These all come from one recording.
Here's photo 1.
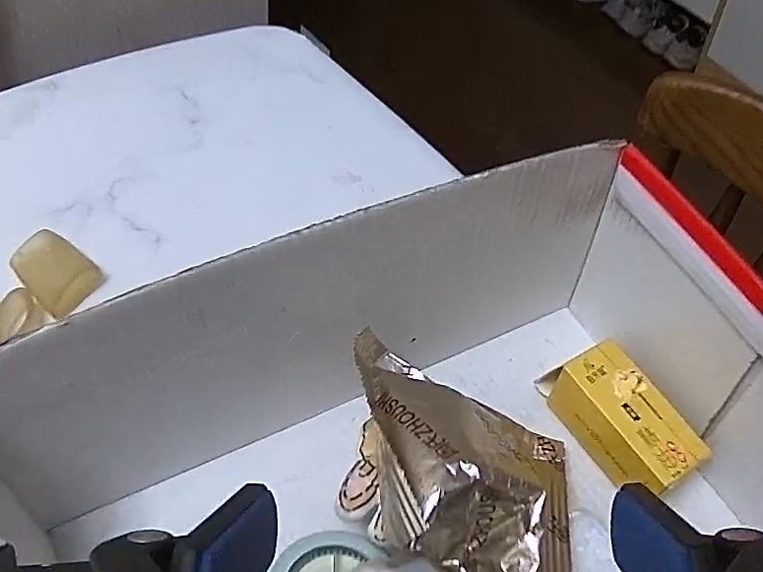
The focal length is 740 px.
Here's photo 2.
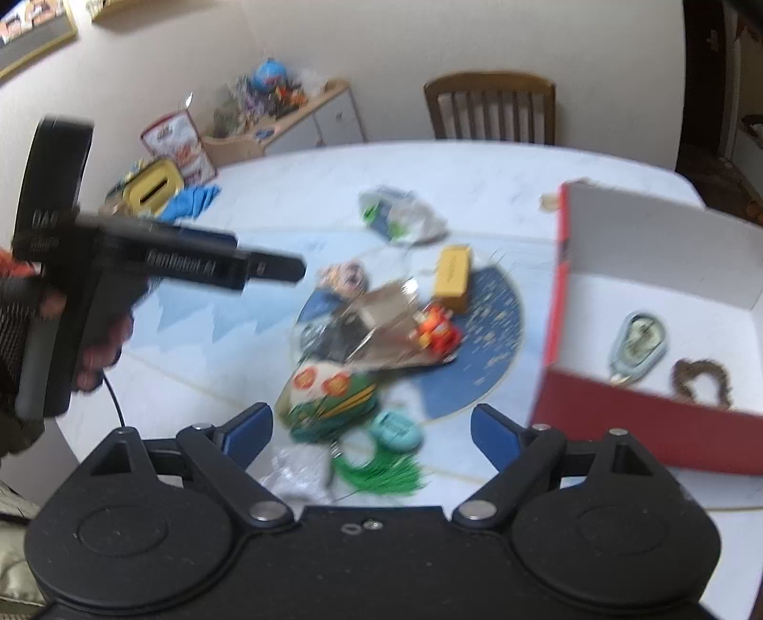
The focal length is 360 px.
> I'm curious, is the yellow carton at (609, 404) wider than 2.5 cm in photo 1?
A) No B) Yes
B
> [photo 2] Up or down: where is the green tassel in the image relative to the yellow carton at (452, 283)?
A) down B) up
A
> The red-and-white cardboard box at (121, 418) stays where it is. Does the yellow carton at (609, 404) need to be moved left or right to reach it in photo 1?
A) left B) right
A
